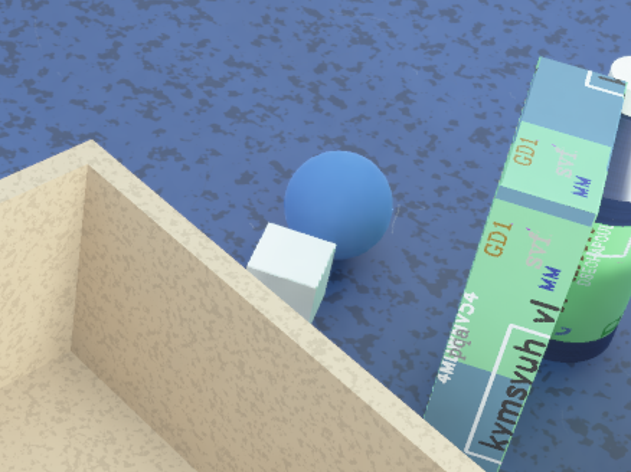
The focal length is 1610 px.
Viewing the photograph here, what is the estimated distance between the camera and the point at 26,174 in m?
0.680

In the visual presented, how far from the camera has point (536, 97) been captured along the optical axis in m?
0.672

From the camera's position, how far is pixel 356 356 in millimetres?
803

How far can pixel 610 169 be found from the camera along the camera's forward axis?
75.1 centimetres

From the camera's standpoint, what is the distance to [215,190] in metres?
0.879

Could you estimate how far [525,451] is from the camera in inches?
30.48

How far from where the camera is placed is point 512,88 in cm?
99.8

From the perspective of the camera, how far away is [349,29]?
101.7 cm

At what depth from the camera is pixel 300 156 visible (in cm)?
91.4
